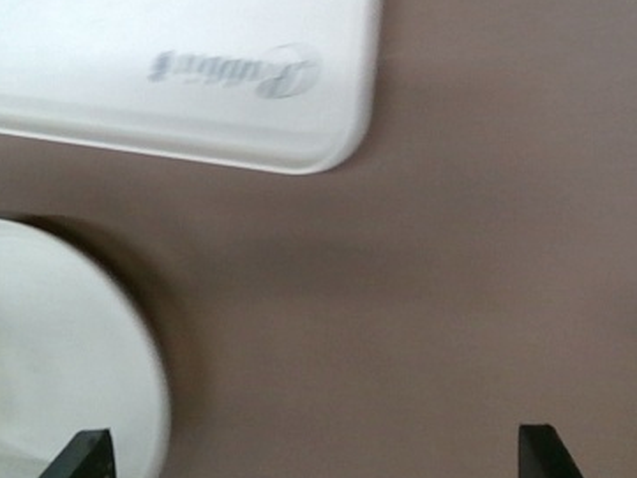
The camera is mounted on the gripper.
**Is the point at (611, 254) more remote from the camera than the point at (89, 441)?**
Yes.

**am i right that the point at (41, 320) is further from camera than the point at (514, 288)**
Yes.

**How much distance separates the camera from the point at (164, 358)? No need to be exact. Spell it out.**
Forty centimetres.

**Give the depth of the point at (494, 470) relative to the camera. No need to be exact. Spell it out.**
Thirty-six centimetres.

